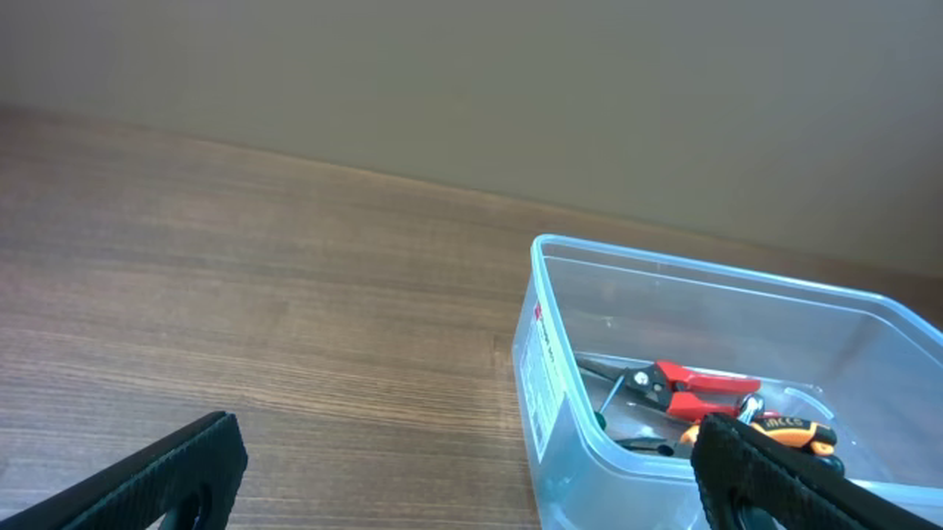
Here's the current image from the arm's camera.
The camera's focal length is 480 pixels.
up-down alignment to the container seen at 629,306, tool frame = Down: 0.118 m.
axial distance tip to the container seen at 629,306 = 0.247 m.
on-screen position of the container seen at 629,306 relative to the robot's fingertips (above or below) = Above.
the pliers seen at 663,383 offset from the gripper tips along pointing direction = 0.217 m.
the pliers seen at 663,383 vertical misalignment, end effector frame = Down: 0.168 m.
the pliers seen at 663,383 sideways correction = Right: 0.146 m.
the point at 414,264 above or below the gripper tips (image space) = Above.
